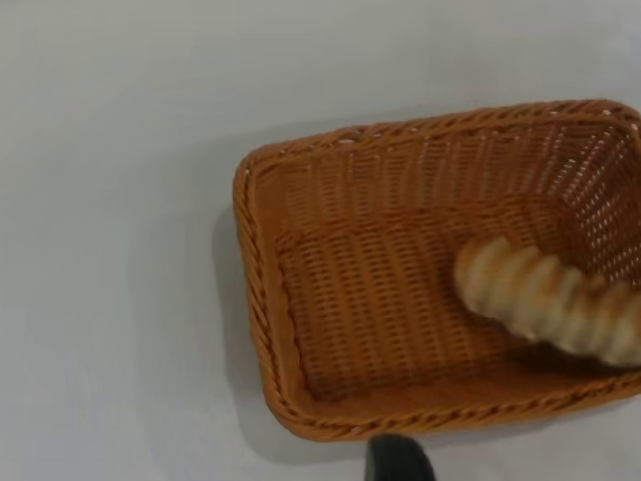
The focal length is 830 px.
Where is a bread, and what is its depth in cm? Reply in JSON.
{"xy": [543, 299], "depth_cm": 55.2}
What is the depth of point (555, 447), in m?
0.596
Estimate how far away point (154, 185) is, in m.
0.643
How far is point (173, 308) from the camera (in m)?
0.611
